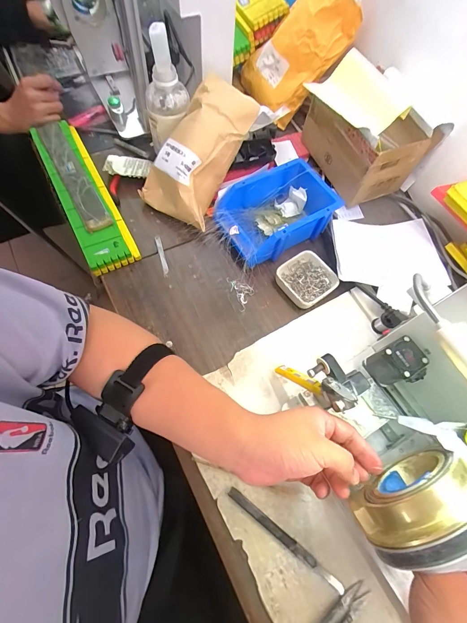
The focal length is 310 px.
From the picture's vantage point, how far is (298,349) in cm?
47.5

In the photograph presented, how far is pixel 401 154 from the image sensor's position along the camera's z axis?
50.8cm

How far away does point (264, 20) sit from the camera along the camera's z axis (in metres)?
0.628

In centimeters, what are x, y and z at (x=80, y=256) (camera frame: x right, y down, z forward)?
(-46.1, -16.7, 93.9)

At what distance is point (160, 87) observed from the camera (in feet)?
1.679

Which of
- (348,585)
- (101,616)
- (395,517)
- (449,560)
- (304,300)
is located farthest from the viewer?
(304,300)

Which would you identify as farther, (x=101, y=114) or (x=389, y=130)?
(x=101, y=114)

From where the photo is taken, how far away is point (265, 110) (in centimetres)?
52.0

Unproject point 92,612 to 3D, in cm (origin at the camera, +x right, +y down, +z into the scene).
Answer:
(-12.6, 26.8, 27.8)

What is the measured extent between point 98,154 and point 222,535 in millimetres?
680

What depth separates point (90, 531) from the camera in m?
0.296

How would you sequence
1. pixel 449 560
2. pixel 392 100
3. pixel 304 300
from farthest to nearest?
pixel 392 100 > pixel 304 300 > pixel 449 560

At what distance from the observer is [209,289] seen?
0.510 metres

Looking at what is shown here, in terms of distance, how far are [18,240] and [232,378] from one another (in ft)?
2.485

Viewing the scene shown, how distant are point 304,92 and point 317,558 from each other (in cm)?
78.0

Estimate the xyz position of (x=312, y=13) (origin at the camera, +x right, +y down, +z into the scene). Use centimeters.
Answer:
(14.0, -53.2, 55.6)

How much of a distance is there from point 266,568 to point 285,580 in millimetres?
24

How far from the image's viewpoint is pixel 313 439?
28.3 centimetres

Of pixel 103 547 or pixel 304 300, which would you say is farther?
pixel 304 300

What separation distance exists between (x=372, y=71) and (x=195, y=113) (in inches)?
12.08

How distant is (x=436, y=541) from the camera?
220mm

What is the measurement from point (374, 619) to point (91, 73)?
101.2cm
